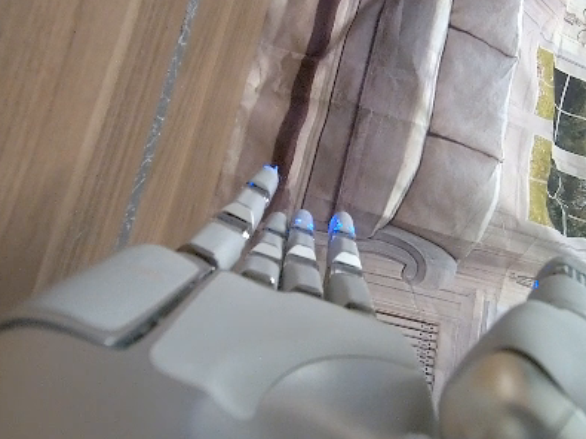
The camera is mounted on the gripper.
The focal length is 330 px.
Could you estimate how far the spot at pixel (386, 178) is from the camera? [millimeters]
507 millimeters
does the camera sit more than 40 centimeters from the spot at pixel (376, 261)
yes
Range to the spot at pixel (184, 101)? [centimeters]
34.6 centimeters
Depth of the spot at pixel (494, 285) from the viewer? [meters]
0.577 meters
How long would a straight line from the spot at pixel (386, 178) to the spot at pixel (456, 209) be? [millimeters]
127 millimeters
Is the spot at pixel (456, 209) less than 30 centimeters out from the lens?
no
